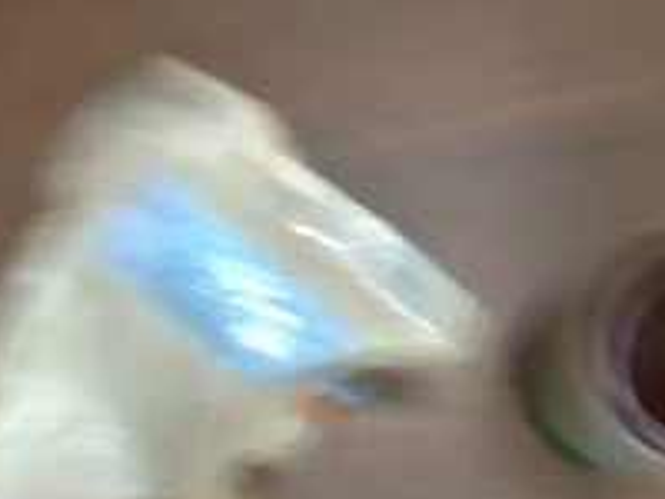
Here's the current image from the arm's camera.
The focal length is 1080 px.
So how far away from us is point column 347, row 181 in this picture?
15.4 inches

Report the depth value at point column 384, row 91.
15.7 inches

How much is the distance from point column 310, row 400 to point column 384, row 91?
4.8 inches

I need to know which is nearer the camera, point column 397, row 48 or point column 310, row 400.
point column 310, row 400

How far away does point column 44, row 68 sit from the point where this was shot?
15.4 inches

